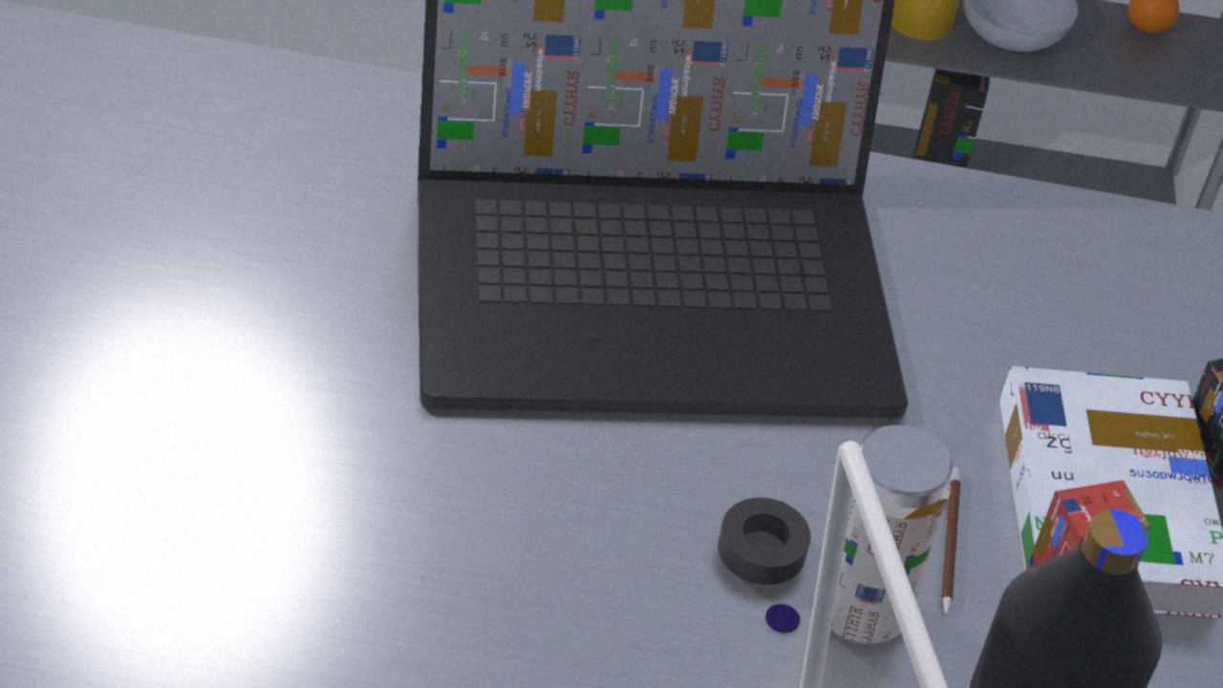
(1) So how far is the spot at (1163, 585) from the laptop seen at (652, 208), in m?
Solution: roughly 0.49 meters
(2) Say the depth of the book seen at (1133, 447). In m, please.
Solution: roughly 1.57 meters
(3) Looking at this photo, what's the depth of the spot at (1163, 585), in m?
Solution: roughly 1.49 meters
(4) How much farther away does the laptop seen at (652, 208) sit than the spot at (932, 620), in m?
Solution: roughly 0.24 meters
(5) Please report the distance between the lens and the coin seen at (783, 618). In m, please.
Solution: roughly 1.46 meters
(6) Depth difference? the spot at (899, 10) vs. the spot at (336, 675). In m, please.
Solution: roughly 1.45 meters
(7) When you look at this photo, can you tell me which of the two, the spot at (1062, 380) or the spot at (1060, 537), is positioned farther away from the camera that took it?
Solution: the spot at (1062, 380)
(8) How long would a straight line from the book seen at (1133, 447) to the spot at (336, 675) be, in m?
Solution: roughly 0.58 meters
